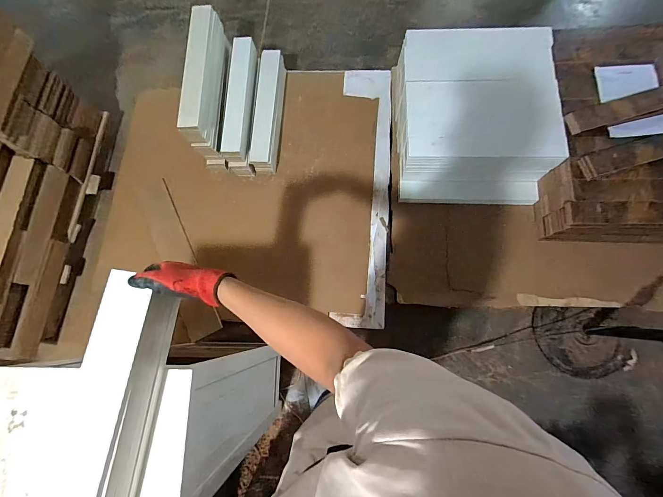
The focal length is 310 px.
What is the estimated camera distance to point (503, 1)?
1773mm

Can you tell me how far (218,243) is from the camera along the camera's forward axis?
137.1 cm

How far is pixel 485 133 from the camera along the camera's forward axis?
47.64 inches

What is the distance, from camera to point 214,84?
1285mm

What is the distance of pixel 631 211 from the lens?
1.066m

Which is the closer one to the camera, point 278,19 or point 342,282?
point 342,282

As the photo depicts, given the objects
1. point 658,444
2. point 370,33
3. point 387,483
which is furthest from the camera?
point 370,33

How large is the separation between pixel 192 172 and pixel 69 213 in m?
0.574

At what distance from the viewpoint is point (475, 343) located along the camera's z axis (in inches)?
55.63

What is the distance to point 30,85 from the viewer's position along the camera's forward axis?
46.26 inches

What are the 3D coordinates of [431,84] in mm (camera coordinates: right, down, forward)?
(384, -630, 1209)

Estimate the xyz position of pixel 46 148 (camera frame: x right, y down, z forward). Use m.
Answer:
(-1.142, -0.402, 1.263)

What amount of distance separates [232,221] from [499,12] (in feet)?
6.248

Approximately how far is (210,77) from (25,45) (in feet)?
2.071

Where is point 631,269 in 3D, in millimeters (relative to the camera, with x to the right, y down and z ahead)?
(1132, 81, 1188)

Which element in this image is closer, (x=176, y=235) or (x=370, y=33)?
(x=176, y=235)

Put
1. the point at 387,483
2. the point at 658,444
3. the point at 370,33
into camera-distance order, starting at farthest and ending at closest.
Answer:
the point at 370,33, the point at 658,444, the point at 387,483

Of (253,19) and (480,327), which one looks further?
(253,19)

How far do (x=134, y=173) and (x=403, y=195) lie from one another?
122.4cm

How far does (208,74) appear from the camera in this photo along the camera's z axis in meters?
1.221

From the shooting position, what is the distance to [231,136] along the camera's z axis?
125.3 centimetres

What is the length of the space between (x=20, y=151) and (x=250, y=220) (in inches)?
34.55

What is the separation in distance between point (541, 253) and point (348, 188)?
947 millimetres
